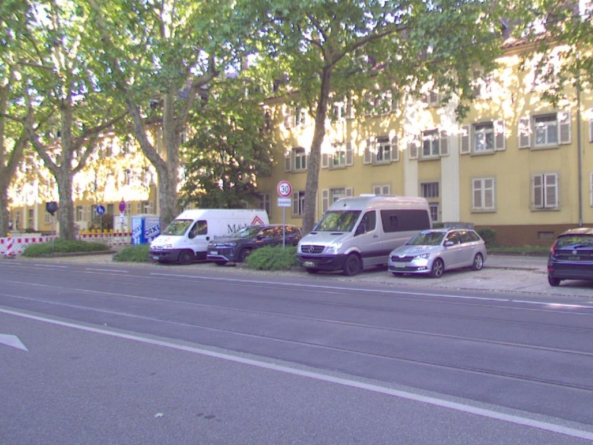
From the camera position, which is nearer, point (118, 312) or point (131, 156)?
point (118, 312)

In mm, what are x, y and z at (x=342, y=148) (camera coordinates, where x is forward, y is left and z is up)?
(36669, -2995, 4636)

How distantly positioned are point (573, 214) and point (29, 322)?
23662 mm

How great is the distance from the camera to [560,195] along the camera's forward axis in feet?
86.2

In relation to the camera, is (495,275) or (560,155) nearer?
(495,275)

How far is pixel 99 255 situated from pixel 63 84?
9758mm

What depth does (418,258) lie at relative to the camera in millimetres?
17049

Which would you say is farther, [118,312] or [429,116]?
[429,116]

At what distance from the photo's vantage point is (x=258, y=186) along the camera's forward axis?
41.9m

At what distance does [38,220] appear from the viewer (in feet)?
220

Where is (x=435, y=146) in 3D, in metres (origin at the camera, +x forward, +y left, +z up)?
(31.83, -7.92, 4.18)

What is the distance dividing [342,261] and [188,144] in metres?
25.4

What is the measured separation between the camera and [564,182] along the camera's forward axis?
2613 centimetres

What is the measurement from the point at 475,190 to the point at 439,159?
278 cm

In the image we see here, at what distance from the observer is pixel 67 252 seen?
116 feet

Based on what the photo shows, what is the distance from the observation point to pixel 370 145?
34590 mm

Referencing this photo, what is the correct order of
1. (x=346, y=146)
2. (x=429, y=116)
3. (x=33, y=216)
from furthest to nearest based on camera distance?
(x=33, y=216)
(x=346, y=146)
(x=429, y=116)

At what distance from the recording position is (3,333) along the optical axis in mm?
8838

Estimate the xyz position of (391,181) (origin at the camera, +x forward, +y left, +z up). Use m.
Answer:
(33.49, -5.63, 2.35)

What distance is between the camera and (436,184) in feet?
103

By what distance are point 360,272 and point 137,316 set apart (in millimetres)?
10029

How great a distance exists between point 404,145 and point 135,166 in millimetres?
28748

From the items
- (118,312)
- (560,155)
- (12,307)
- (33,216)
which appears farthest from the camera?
(33,216)
